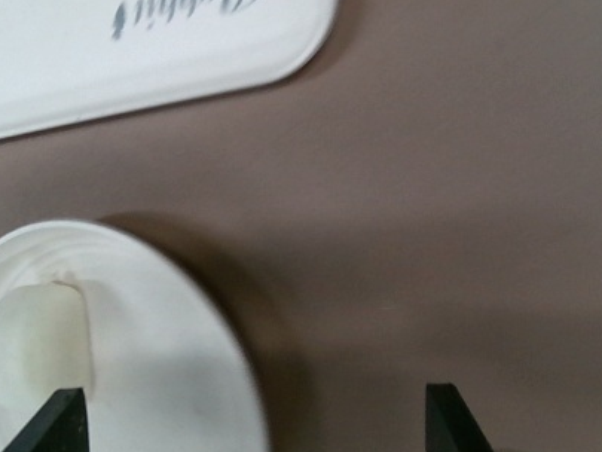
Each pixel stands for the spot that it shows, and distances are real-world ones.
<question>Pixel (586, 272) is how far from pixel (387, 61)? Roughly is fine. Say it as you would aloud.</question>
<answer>One hundred four millimetres</answer>
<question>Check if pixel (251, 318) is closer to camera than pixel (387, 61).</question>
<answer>No</answer>
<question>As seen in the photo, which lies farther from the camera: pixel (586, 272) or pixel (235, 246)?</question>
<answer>Pixel (235, 246)</answer>
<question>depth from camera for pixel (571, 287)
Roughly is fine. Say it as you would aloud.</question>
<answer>Two hundred five millimetres</answer>
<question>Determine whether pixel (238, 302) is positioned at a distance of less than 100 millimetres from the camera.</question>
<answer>No</answer>
